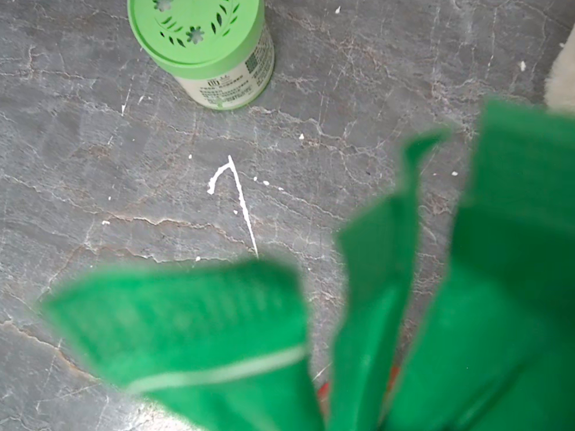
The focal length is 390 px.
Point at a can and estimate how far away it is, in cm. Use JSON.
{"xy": [197, 0], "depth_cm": 19.6}
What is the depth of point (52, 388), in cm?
23.6
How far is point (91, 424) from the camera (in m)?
0.233
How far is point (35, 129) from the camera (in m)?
0.248
